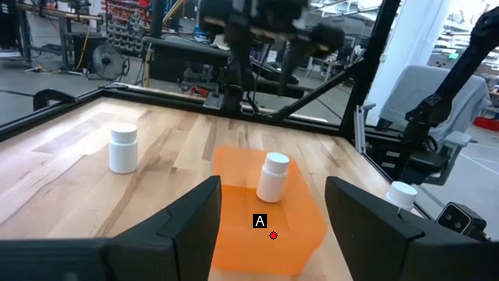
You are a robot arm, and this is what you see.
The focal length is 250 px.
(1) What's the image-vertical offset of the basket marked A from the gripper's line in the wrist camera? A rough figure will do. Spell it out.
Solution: Eleven centimetres down.
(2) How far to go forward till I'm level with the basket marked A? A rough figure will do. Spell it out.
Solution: Ten centimetres.
